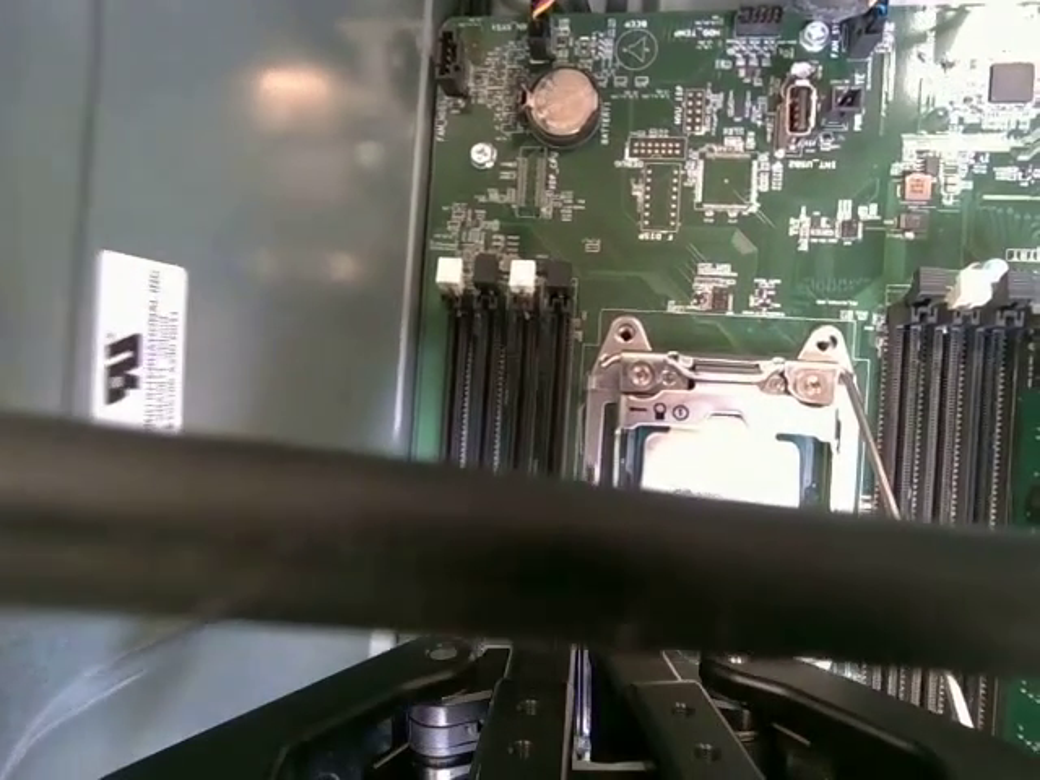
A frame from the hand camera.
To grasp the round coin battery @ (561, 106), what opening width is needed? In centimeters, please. 2.3
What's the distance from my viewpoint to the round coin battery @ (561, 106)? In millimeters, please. 186
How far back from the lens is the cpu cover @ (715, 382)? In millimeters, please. 178
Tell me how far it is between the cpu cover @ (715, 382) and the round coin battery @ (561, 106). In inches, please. 3.6
